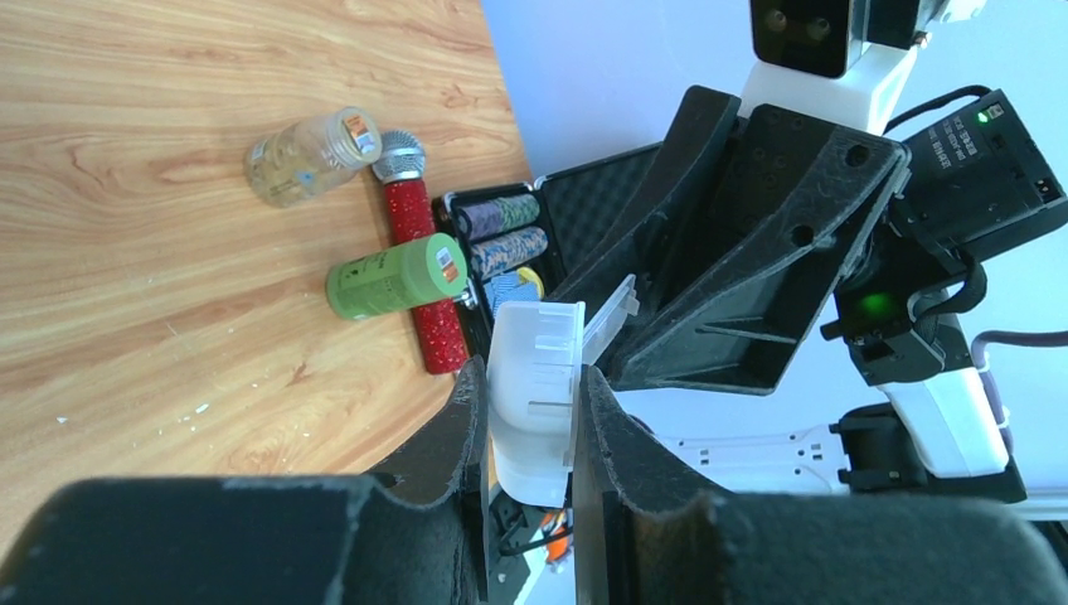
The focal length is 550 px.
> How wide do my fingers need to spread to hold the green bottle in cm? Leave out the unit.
4.8
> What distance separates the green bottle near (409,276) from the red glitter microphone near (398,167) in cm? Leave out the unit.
14.2
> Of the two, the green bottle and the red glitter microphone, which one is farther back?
red glitter microphone
